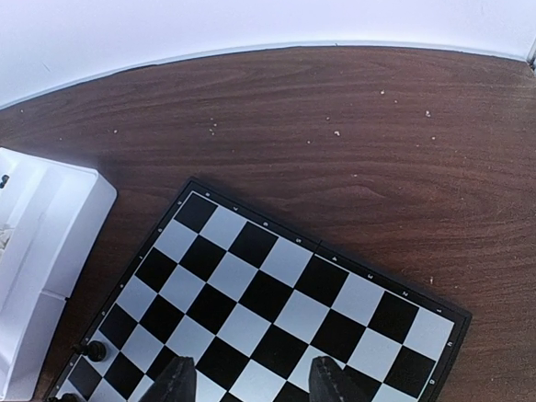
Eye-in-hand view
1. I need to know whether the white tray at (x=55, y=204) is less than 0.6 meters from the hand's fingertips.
Yes.
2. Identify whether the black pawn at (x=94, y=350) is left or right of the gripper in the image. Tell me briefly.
Hmm, left.
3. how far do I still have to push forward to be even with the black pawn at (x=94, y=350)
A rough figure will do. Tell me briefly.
I'd say 0.10 meters.
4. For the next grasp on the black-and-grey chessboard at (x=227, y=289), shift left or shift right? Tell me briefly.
Left, that's it.
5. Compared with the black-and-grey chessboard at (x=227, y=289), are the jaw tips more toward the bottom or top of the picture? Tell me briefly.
The jaw tips are nearer the bottom of the picture than the black-and-grey chessboard at (x=227, y=289).
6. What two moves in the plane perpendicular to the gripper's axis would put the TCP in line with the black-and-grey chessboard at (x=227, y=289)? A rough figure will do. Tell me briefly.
It's 0.02 meters left and 0.07 meters down.
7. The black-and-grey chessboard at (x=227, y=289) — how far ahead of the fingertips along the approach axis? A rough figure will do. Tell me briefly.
Around 0.13 meters forward.
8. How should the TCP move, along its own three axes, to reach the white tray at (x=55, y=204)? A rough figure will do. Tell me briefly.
Move 0.25 meters left, 0.05 meters down and 0.25 meters forward.
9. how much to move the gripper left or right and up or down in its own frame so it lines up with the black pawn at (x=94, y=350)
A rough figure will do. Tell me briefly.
The gripper should go 0.14 meters left and 0.12 meters down.
